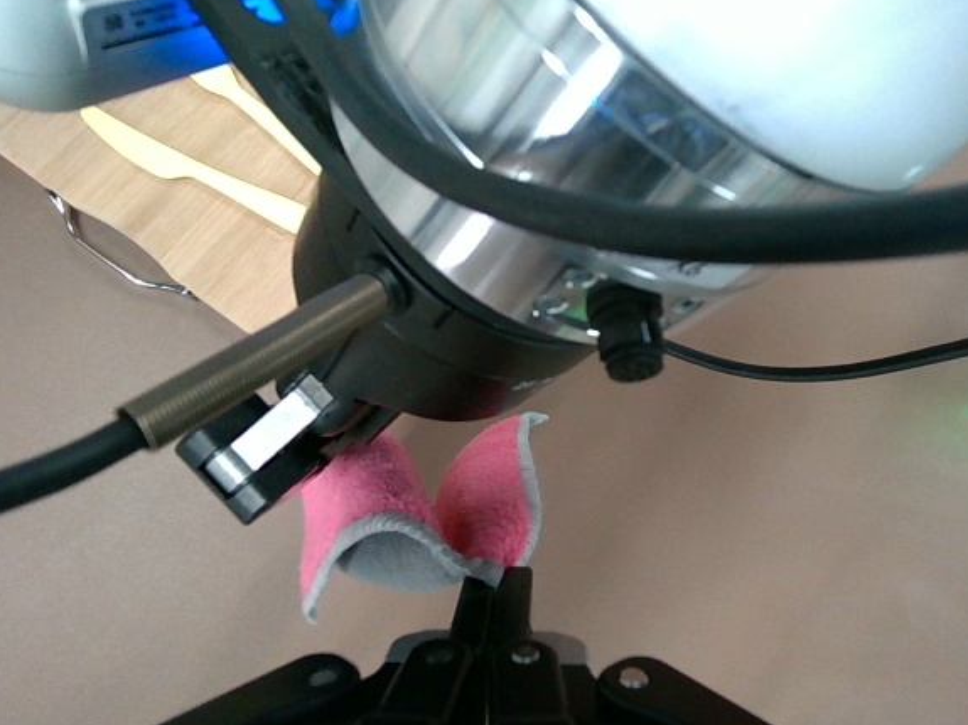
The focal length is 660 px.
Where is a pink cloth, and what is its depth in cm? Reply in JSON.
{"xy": [373, 526], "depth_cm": 17.4}
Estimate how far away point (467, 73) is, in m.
0.10
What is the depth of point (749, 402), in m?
0.63
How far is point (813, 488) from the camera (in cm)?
64.2
